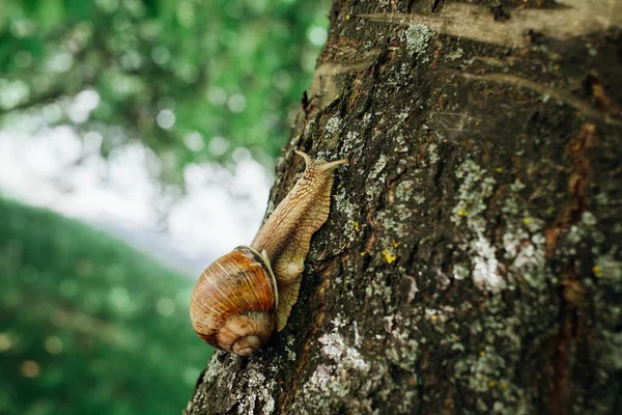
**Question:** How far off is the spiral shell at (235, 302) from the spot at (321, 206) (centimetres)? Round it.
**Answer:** Approx. 5 cm

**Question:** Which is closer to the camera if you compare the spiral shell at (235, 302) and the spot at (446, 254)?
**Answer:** The spot at (446, 254)

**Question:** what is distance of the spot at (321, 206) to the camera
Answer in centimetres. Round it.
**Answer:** Approx. 21 cm

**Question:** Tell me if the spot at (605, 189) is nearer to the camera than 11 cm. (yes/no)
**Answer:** No

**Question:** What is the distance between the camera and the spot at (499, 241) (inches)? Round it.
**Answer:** Approx. 7 in

